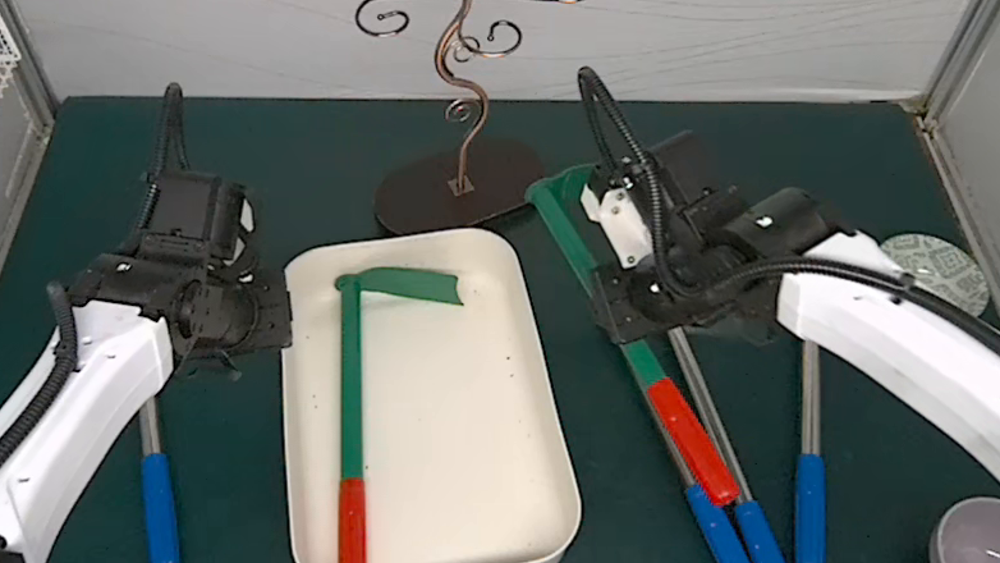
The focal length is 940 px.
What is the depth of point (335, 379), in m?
0.974
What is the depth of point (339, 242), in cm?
99.7
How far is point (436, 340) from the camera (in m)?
1.016
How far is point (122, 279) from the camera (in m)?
0.606
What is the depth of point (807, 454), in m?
0.914
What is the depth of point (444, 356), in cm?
100.6
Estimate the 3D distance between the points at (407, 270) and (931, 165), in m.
0.689
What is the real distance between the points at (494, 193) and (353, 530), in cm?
43.2
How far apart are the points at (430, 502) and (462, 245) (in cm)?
26.9
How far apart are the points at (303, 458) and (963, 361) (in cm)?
61.7
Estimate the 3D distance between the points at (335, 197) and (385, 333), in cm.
19.6
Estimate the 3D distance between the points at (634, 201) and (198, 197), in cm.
31.5
